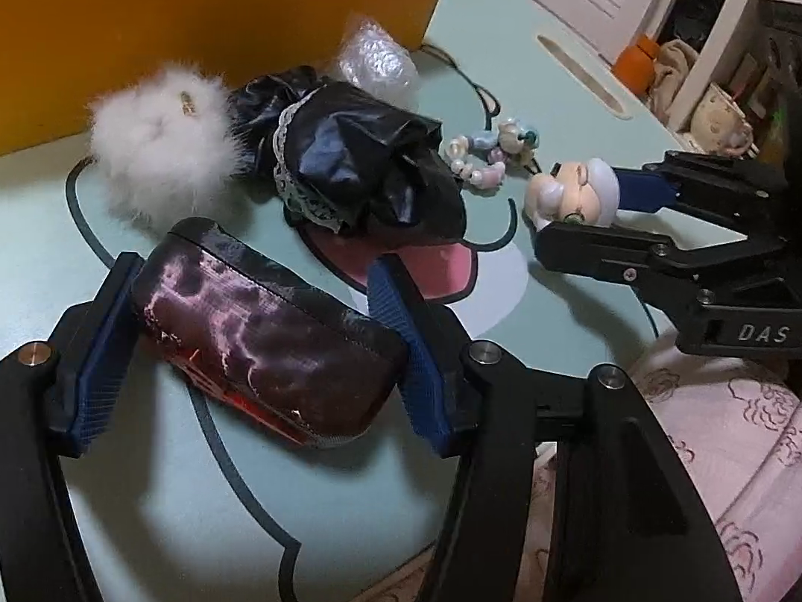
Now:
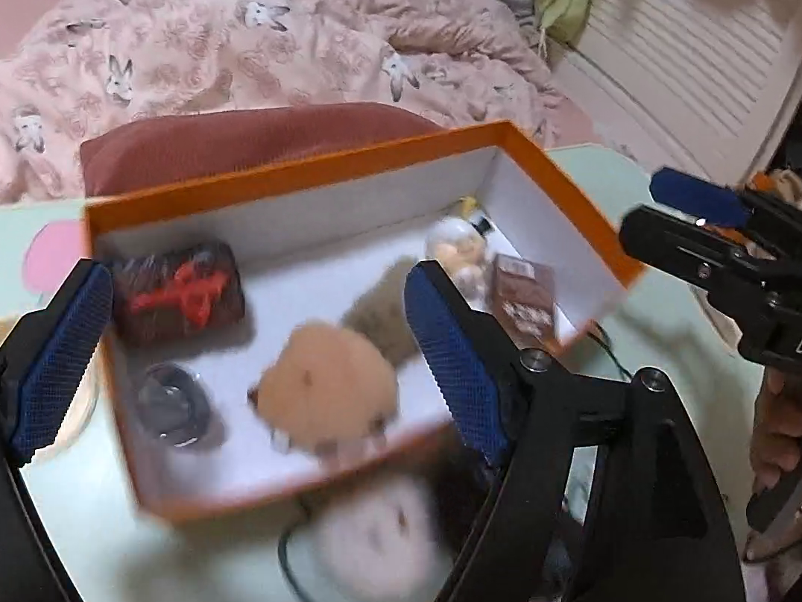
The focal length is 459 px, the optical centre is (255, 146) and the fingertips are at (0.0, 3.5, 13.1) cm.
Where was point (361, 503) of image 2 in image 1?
[141, 88]
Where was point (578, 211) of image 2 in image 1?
out of view
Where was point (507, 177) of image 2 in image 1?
out of view
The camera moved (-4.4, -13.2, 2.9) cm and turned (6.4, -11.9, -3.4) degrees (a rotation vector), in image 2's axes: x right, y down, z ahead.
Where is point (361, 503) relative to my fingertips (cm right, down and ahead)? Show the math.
Same point in image 1: (141, 88)
Lens distortion: too large to triangulate
Depth by eye ~ 12.4 cm
Right of the camera ~ 3.8 cm
Down from the camera ~ 12.7 cm
Offset = (right, down, depth) - fingertips = (3.8, 12.7, 12.4) - (0.0, 3.5, 13.1) = (3.8, 9.2, -0.7) cm
Between the fingers? no
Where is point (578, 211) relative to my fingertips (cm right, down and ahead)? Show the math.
Same point in image 1: out of view, so can't triangulate
Depth by eye ~ 20.0 cm
Right of the camera ~ 17.4 cm
Down from the camera ~ 3.5 cm
Offset = (right, down, depth) - fingertips = (17.4, 3.5, 20.0) - (0.0, 3.5, 13.1) = (17.4, 0.0, 6.9) cm
Between the fingers? no
